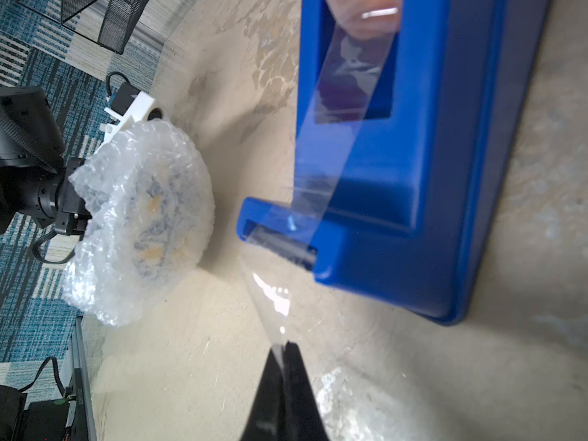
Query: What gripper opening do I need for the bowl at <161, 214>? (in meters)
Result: About 0.085 m.
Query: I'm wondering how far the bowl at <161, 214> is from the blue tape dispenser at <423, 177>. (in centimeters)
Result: Roughly 16.3 cm in a straight line.
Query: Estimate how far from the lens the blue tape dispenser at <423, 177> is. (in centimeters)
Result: About 6.8 cm.
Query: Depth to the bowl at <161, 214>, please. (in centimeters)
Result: Estimated at 18.1 cm.
